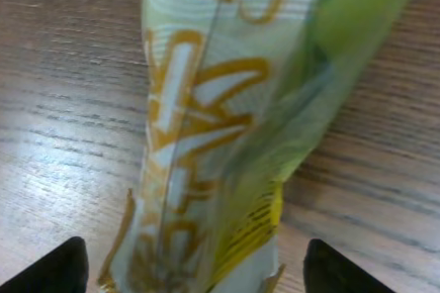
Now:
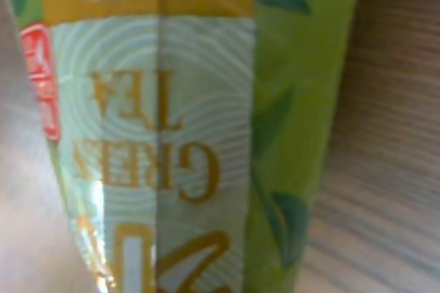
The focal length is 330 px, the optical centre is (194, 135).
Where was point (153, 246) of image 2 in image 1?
moved
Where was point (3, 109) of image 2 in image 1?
[24, 123]
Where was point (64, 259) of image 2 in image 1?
out of view
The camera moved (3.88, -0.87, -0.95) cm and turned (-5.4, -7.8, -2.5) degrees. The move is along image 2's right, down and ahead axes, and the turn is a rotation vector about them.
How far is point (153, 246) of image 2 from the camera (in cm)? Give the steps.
In image 1: it moved, so can't triangulate
Depth by eye ≈ 5.8 cm
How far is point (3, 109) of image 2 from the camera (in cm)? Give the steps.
In image 1: (24, 123)
Lens distortion: small
With the camera's turn undone = (24, 123) rotated by (5.4, 7.8, 2.5) degrees = (78, 87)
Disparity in x = 78 − 3 = 75 px
Pixels from centre = 78 − 194 = -116 px
Depth = (focal length × move right − pixels from centre × move ahead) / disparity = (330 × 3.88 − (-116) × (-0.95)) / 75 = (1280.4 − 110.2) / 75 = 1170.2 / 75 = 15.6 cm
